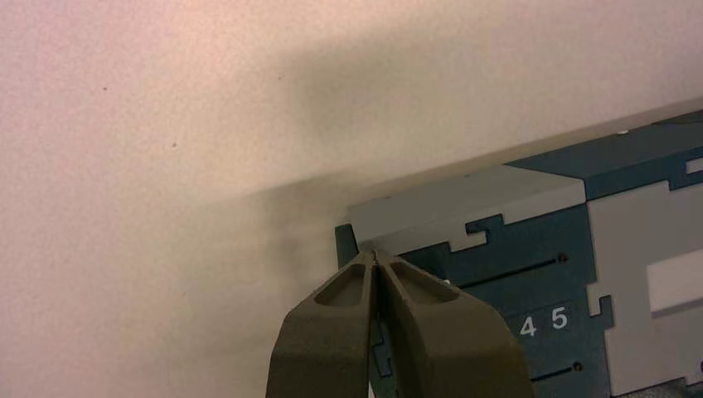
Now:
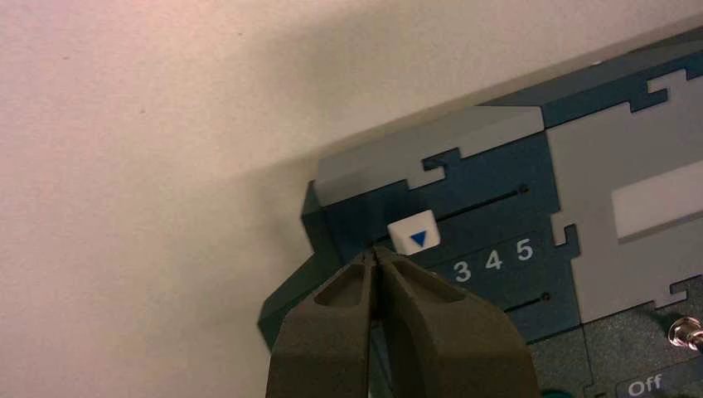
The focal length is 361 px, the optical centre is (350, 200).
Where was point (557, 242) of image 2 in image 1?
[592, 312]
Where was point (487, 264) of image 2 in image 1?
[522, 331]
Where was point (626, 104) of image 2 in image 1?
[665, 183]
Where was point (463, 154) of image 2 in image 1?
[506, 221]
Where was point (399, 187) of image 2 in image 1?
[440, 249]
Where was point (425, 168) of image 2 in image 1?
[468, 232]
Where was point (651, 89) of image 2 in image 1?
[689, 169]
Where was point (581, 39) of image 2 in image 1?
[607, 107]
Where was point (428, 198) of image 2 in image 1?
[468, 261]
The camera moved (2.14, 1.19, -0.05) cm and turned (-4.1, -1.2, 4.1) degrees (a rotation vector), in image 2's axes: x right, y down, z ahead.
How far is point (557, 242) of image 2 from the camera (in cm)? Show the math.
In image 1: (592, 312)
Lens distortion: small
Corrected for the turn = (592, 312) rotated by (4.1, 1.2, -4.1) degrees = (605, 268)
Disparity in x = 605 - 557 = 48 px
Pixels from centre = 605 - 350 = 255 px
Depth = (focal length * move right - pixels from centre * move ahead) / disparity = (361 * 2.14 - 255 * (-0.05)) / 48 = (772.54 - (-12.75)) / 48 = 785.29 / 48 = 16.4 cm
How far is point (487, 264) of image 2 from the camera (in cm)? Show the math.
In image 1: (522, 331)
Lens distortion: small
Corrected for the turn = (522, 331) rotated by (4.1, 1.2, -4.1) degrees = (535, 291)
Disparity in x = 535 - 487 = 48 px
Pixels from centre = 535 - 350 = 185 px
Depth = (focal length * move right - pixels from centre * move ahead) / disparity = (361 * 2.14 - 185 * (-0.05)) / 48 = (772.54 - (-9.25)) / 48 = 781.79 / 48 = 16.3 cm
